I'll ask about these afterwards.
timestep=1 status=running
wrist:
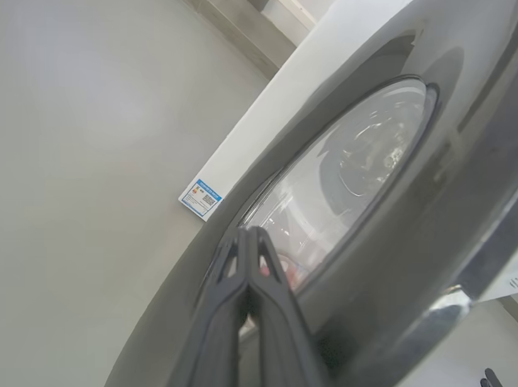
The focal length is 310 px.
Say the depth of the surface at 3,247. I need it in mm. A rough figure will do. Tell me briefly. Depth: 557 mm.
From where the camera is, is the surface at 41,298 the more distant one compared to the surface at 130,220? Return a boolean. false
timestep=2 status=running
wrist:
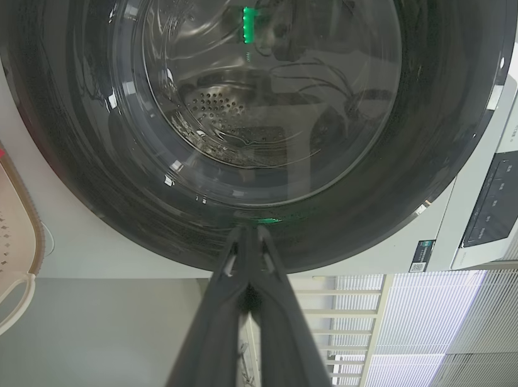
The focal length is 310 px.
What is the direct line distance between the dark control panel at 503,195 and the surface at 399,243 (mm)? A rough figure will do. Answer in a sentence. I'd say 146 mm.
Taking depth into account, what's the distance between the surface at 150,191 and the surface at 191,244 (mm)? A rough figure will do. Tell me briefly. Best guess: 88 mm.
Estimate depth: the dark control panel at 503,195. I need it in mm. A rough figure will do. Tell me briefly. Close to 410 mm.
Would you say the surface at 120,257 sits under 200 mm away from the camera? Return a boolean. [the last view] false
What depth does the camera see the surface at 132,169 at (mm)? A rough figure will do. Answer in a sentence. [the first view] I'd estimate 809 mm.
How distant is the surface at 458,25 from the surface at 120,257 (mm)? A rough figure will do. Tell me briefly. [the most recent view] About 511 mm.
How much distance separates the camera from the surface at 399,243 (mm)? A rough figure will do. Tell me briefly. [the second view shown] About 447 mm.
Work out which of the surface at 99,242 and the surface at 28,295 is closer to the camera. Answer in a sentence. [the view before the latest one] The surface at 28,295 is nearer.
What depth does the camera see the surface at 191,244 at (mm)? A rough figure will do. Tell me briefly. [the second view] Around 404 mm.
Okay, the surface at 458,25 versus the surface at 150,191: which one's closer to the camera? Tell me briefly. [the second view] the surface at 458,25
